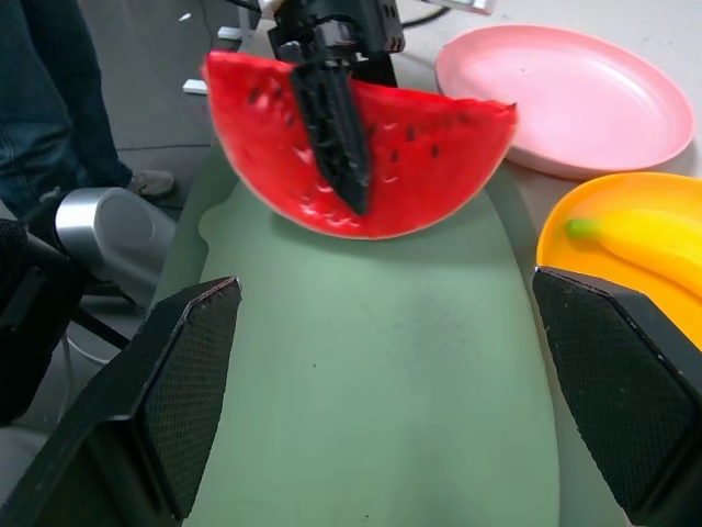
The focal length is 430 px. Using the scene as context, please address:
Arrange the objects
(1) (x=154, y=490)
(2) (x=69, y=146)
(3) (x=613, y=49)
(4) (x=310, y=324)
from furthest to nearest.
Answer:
(2) (x=69, y=146) → (3) (x=613, y=49) → (4) (x=310, y=324) → (1) (x=154, y=490)

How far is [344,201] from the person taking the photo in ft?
0.778

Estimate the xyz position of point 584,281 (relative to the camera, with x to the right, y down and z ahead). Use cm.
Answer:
(4.7, 0.4, 8.4)

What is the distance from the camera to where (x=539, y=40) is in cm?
38.1

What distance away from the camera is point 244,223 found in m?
0.256

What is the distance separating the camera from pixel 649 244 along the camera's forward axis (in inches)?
9.68

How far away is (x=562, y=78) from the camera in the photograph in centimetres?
36.4

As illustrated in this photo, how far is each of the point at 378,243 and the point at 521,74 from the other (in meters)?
0.230

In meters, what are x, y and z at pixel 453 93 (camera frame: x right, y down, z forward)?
(0.086, -0.135, 0.343)

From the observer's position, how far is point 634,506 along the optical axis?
0.067 metres

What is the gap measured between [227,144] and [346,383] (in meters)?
0.137

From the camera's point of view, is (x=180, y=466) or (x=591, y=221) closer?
(x=180, y=466)

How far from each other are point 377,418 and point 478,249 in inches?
4.50

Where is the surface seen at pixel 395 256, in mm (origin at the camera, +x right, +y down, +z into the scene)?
(28, -4, 246)

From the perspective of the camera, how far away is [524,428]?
0.192m

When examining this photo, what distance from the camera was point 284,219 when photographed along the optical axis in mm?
259

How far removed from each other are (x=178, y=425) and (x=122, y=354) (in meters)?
0.014

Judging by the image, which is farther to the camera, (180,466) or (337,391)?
(337,391)

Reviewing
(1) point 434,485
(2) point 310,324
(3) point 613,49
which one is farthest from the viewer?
(3) point 613,49

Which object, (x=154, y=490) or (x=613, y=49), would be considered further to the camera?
(x=613, y=49)

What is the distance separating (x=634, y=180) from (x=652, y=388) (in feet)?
0.836

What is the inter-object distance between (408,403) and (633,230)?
0.173 meters

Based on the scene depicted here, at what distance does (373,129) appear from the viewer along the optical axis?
221mm
